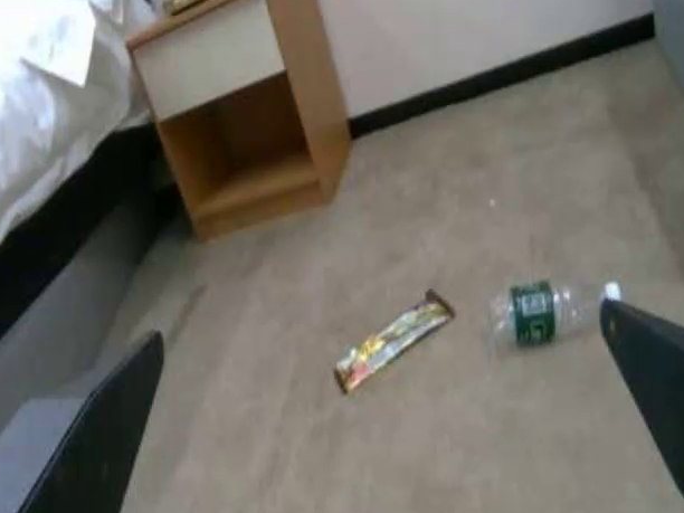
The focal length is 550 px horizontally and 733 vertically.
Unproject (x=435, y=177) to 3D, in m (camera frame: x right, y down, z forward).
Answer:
(0.215, -0.137, 1.276)

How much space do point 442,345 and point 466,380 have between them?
0.270ft

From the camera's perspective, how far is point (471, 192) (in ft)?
3.826

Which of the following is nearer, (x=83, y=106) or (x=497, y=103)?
(x=83, y=106)

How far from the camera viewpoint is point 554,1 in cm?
140.4

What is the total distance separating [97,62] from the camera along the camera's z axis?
1178 mm

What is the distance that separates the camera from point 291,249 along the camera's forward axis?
1.286 meters

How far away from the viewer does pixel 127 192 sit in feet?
5.077

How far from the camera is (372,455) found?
0.750 meters

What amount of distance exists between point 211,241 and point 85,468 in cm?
143.2

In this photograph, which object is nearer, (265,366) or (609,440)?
(609,440)

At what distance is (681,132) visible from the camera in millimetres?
1035

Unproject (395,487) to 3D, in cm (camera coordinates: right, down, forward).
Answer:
(6.7, 22.1, 69.7)

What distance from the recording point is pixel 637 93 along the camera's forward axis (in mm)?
1204

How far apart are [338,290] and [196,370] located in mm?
299

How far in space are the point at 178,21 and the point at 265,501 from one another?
87.7 cm

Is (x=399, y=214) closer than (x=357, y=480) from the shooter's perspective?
No

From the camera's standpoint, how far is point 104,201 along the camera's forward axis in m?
1.323

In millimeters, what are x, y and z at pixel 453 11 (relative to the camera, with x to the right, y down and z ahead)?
(293, -484, 1462)

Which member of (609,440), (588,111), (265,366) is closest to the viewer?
(609,440)

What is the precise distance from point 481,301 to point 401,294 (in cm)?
15.4

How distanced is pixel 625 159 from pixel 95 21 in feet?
3.422

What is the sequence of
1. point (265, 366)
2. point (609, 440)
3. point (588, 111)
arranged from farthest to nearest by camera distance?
point (588, 111)
point (265, 366)
point (609, 440)
